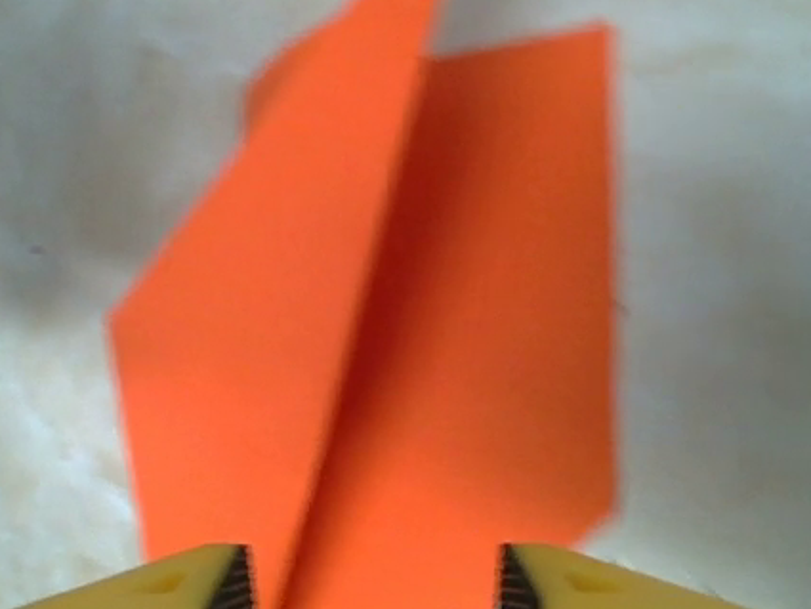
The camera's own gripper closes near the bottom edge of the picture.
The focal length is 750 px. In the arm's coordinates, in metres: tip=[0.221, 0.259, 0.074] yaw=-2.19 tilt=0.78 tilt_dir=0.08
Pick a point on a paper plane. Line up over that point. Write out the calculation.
Paper plane: at (392, 365)
Going straight down, the gripper lands at: (552, 508)
Offset right in the picture ≈ -0.035 m
Offset up in the picture ≈ 0.029 m
Picture right, in the arm's axes = (cos(yaw), sin(yaw)) = (cos(-2.19), sin(-2.19)) = (-0.580, -0.814)
Picture up, in the arm's axes = (-sin(yaw), cos(yaw)) = (0.814, -0.580)
Move = offset right · picture right + offset up · picture up = -0.035 · (-0.580, -0.814) + 0.029 · (0.814, -0.580) = (0.044, 0.012) m
New position = tip + move = (0.221, 0.259) + (0.044, 0.012) = (0.265, 0.271) m
Length of the move = √(0.044² + 0.012²) = 0.046 m
Lined up already (within 0.02 m)? 0.046 ≥ 0.02, so no
